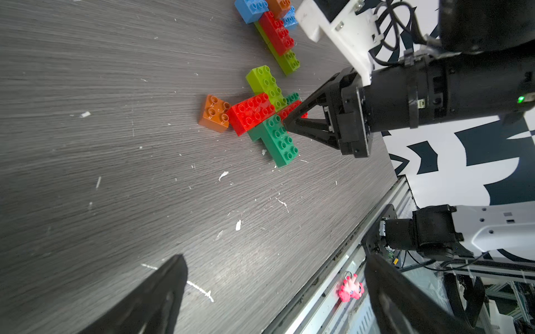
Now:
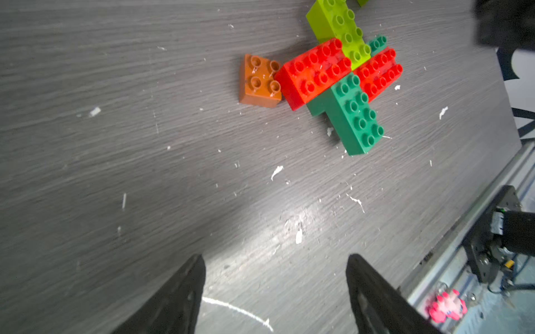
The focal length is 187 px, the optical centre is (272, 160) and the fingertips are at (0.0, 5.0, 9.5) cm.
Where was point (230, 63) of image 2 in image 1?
[193, 96]
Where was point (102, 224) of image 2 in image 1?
[76, 198]
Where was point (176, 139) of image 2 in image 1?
[147, 142]
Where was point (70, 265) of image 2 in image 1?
[42, 229]
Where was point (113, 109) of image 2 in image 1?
[100, 115]
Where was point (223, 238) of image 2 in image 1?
[177, 220]
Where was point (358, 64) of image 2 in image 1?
[279, 109]
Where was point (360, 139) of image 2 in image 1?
[283, 155]
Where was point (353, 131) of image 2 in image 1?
[278, 149]
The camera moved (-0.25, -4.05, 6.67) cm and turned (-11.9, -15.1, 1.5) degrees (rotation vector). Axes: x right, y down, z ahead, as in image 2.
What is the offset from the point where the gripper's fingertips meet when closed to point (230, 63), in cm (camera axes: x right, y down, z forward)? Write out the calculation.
In image 1: (193, 96)
Lens distortion: small
Corrected for the turn = (193, 96) rotated by (11.9, 15.1, -1.5) degrees = (240, 57)
Parallax in x = 240 − 230 = 10 px
Pixels from centre = 240 − 272 = -32 px
Depth = (focal length × move right − pixels from centre × move ahead) / parallax = (187 × (-0.25) − (-32) × 6.67) / 10 = (-46.75 − (-213.44)) / 10 = 166.69 / 10 = 16.7 cm
Right of the camera ≈ -3.7 cm
Down from the camera ≈ -8.1 cm
Offset = (right, down, depth) − fingertips = (-3.7, -8.1, 16.7) − (0.0, 5.0, 9.5) = (-3.7, -13.1, 7.2) cm
Between the fingers? no
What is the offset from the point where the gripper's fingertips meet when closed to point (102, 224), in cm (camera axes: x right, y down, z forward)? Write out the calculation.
In image 1: (76, 198)
Lens distortion: small
Corrected for the turn = (76, 198) rotated by (11.9, 15.1, -1.5) degrees = (161, 159)
Parallax in y = 159 − 224 = -65 px
Pixels from centre = 159 − 160 = -1 px
Depth = (focal length × move down − pixels from centre × move ahead) / parallax = (187 × (-4.05) − (-1) × 6.67) / (-65) = (-757.35 − (-6.67)) / (-65) = -750.68 / (-65) = 11.5 cm
Right of the camera ≈ -10.5 cm
Down from the camera ≈ 3.7 cm
Offset = (right, down, depth) − fingertips = (-10.5, 3.7, 11.5) − (0.0, 5.0, 9.5) = (-10.5, -1.3, 2.0) cm
Between the fingers? no
